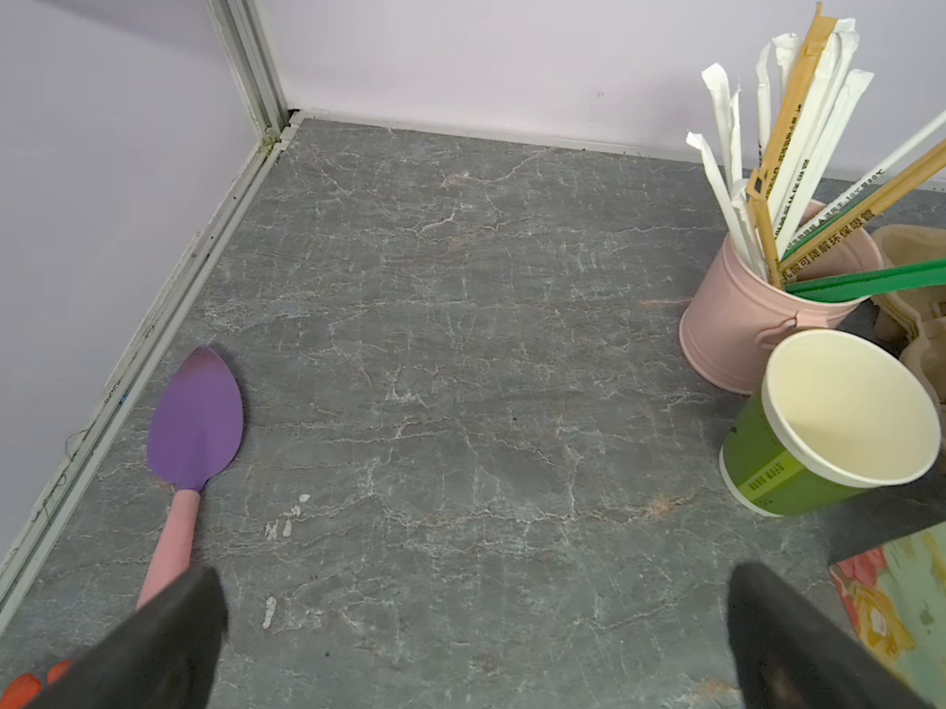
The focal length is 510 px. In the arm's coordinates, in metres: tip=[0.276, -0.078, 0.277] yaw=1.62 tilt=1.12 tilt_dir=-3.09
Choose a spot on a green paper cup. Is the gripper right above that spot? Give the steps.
Green paper cup: at (836, 430)
Where the gripper would land: (459, 688)
Offset right in the image: about 0.249 m
Offset up in the image: about 0.125 m
Image right, in the arm's axes = (cos(yaw), sin(yaw)) = (cos(1.62), sin(1.62)) = (-0.049, 0.999)
Image up, in the arm's axes = (-sin(yaw), cos(yaw)) = (-0.999, -0.049)
Move = offset right * image right + offset up * image up = 0.249 * (-0.049, 0.999) + 0.125 * (-0.999, -0.049) = (-0.137, 0.243) m
Goal = tip + move = (0.276, -0.078) + (-0.137, 0.243) = (0.139, 0.165) m
Distance to move = sqrt((-0.137)^2 + 0.243^2) = 0.279 m
Lined up (within 0.02 m)? 0.279 >= 0.02, so no
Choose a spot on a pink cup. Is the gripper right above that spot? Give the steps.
Pink cup: at (740, 317)
Where the gripper would land: (459, 688)
Offset right in the image: about 0.199 m
Offset up in the image: about 0.194 m
Image right, in the arm's axes = (cos(yaw), sin(yaw)) = (cos(1.62), sin(1.62)) = (-0.049, 0.999)
Image up, in the arm's axes = (-sin(yaw), cos(yaw)) = (-0.999, -0.049)
Move = offset right * image right + offset up * image up = 0.199 * (-0.049, 0.999) + 0.194 * (-0.999, -0.049) = (-0.204, 0.189) m
Goal = tip + move = (0.276, -0.078) + (-0.204, 0.189) = (0.072, 0.111) m
Distance to move = sqrt((-0.204)^2 + 0.189^2) = 0.278 m
Lined up (within 0.02 m)? 0.278 >= 0.02, so no
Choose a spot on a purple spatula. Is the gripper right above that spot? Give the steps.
Purple spatula: at (195, 433)
Where the gripper would land: (459, 688)
Offset right in the image: about -0.204 m
Offset up in the image: about 0.154 m
Image right, in the arm's axes = (cos(yaw), sin(yaw)) = (cos(1.62), sin(1.62)) = (-0.049, 0.999)
Image up, in the arm's axes = (-sin(yaw), cos(yaw)) = (-0.999, -0.049)
Move = offset right * image right + offset up * image up = -0.204 * (-0.049, 0.999) + 0.154 * (-0.999, -0.049) = (-0.144, -0.211) m
Goal = tip + move = (0.276, -0.078) + (-0.144, -0.211) = (0.132, -0.289) m
Distance to move = sqrt((-0.144)^2 + (-0.211)^2) = 0.255 m
Lined up (within 0.02 m)? 0.255 >= 0.02, so no
